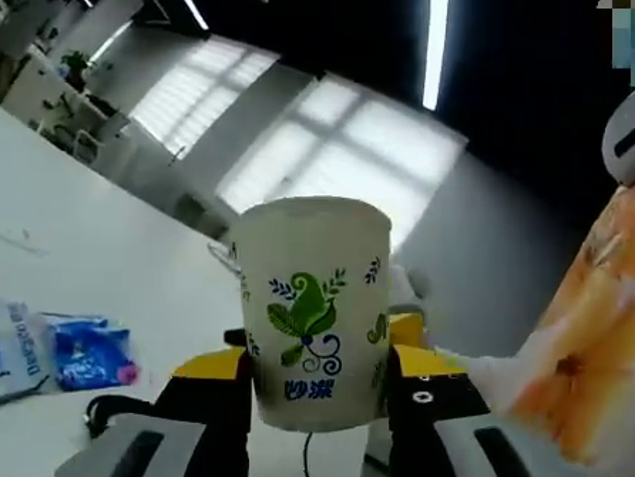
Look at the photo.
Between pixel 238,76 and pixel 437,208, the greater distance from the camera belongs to pixel 238,76.
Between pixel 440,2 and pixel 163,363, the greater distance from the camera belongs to pixel 440,2.
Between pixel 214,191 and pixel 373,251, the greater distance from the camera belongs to pixel 214,191.
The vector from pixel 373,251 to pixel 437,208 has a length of 2.4 m.
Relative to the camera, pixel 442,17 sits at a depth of 1.3 m.
